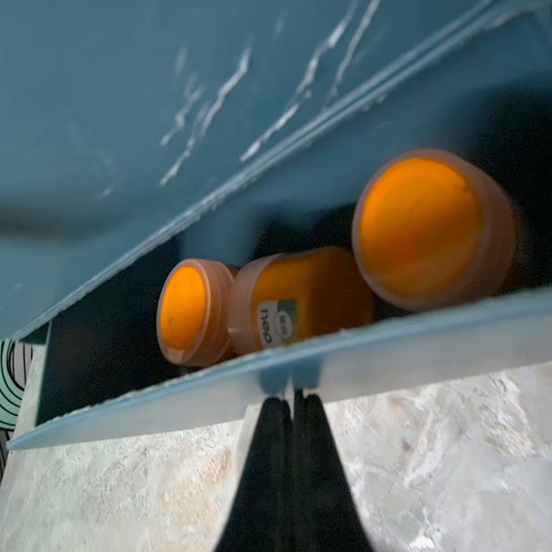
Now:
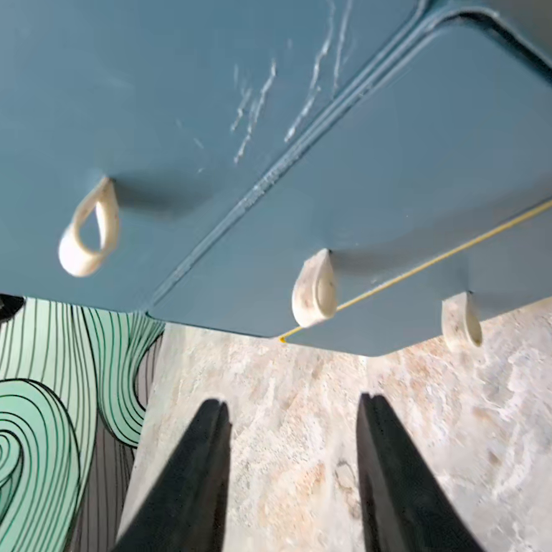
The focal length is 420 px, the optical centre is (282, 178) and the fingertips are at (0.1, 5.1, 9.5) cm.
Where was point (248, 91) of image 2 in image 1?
[197, 92]
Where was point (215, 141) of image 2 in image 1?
[135, 157]
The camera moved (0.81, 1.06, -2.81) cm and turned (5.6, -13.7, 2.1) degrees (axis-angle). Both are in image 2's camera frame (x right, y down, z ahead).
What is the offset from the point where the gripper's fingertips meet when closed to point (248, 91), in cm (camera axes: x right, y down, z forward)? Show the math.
Match in image 1: (197, 92)
Lens distortion: small
Without the rotation = (197, 92) rotated by (-5.6, 13.7, -2.1) degrees = (297, 137)
Shift in x = 297 - 248 = 49 px
Pixels from centre = 297 - 282 = 15 px
Depth = (focal length * move right - pixels from centre * move ahead) / shift = (420 * 0.81 - 15 * (-2.81)) / 49 = (340.2 - (-42.15)) / 49 = 382.35 / 49 = 7.8 cm
Right of the camera = (x - centre x) * depth / focal length = (248 - 282) * 7.8 / 420 = -0.6 cm
Down from the camera = (y - centre y) * depth / focal length = (91 - 178) * 7.8 / 420 = -1.6 cm
From the fingertips = (right, down, depth) - fingertips = (-0.6, -1.6, 7.8) - (0.1, 5.1, 9.5) = (-0.7, -6.7, -1.7) cm
Between the fingers? no
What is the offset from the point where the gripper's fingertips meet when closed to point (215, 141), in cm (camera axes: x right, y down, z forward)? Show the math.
Match in image 1: (135, 157)
Lens distortion: small
Without the rotation = (135, 157) rotated by (-5.6, 13.7, -2.1) degrees = (241, 202)
Shift in y = 202 - 141 = 61 px
Pixels from centre = 202 - 178 = 24 px
Depth = (focal length * move down - pixels from centre * move ahead) / shift = (420 * 1.06 - 24 * (-2.81)) / 61 = (445.2 - (-67.44)) / 61 = 512.64 / 61 = 8.4 cm
Right of the camera = (x - centre x) * depth / focal length = (215 - 282) * 8.4 / 420 = -1.3 cm
Down from the camera = (y - centre y) * depth / focal length = (141 - 178) * 8.4 / 420 = -0.7 cm
From the fingertips = (right, down, depth) - fingertips = (-1.3, -0.7, 8.4) - (0.1, 5.1, 9.5) = (-1.4, -5.8, -1.1) cm
Between the fingers? no
